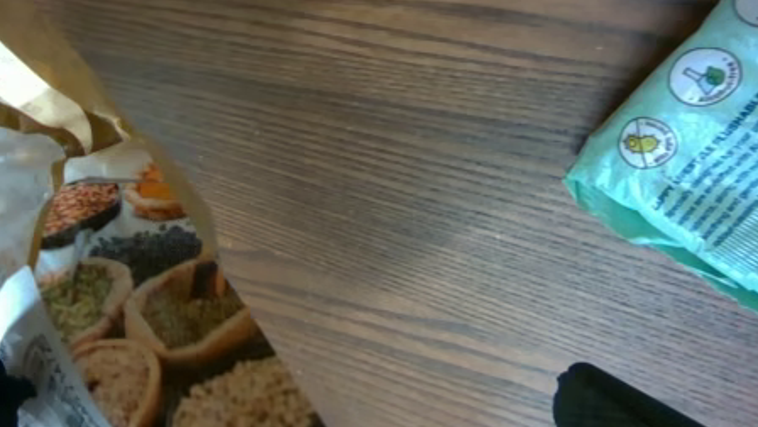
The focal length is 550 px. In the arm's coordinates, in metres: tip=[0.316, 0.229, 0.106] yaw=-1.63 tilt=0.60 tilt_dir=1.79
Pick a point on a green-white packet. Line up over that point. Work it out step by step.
Green-white packet: at (708, 171)
Spot straight below the gripper: (498, 133)
Error right in the picture ~ 0.052 m
Error up in the picture ~ 0.015 m, after correcting for the viewing angle (in raw pixels, the point is below the landing spot)
Picture right, in the arm's axes = (cos(yaw), sin(yaw)) = (cos(-1.63), sin(-1.63)) = (-0.059, -0.998)
Picture up, in the arm's axes = (-sin(yaw), cos(yaw)) = (0.998, -0.059)
Move = error right * picture right + error up * picture up = 0.052 * (-0.059, -0.998) + 0.015 * (0.998, -0.059) = (0.012, -0.053) m
New position = tip + move = (0.316, 0.229) + (0.012, -0.053) = (0.328, 0.176) m
Length of the move = sqrt(0.012**2 + (-0.053)**2) = 0.054 m
Already lined up (within 0.02 m)? 0.054 >= 0.02, so no
